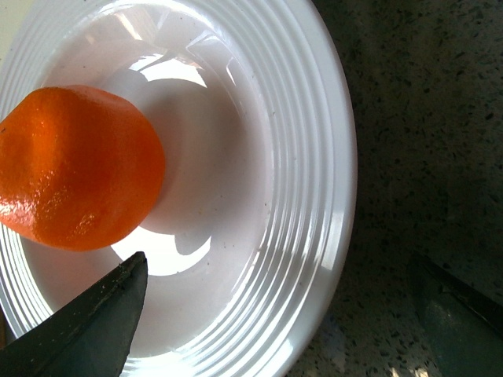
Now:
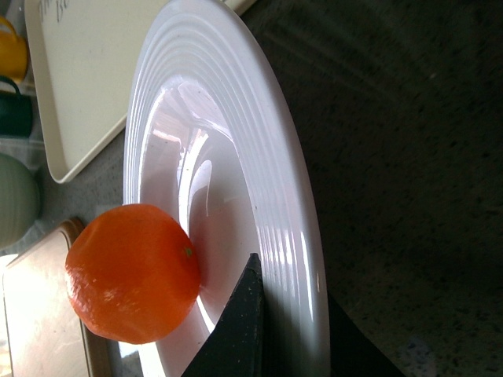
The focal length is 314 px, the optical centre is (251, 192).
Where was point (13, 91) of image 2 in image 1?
out of view
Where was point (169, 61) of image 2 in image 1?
out of view
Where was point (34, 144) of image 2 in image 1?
out of view
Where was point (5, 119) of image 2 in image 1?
out of view
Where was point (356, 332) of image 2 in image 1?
on the gripper
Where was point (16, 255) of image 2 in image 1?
out of view
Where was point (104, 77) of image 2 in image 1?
out of view
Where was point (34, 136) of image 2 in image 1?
out of view
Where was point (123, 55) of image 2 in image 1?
out of view
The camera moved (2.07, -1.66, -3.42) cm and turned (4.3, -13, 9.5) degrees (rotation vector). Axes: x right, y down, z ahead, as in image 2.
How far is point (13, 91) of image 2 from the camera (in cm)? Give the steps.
In image 1: out of view, so can't triangulate
Depth by eye ~ 44.1 cm
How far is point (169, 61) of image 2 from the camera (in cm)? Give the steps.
In image 1: out of view, so can't triangulate
Depth by eye ~ 13.7 cm
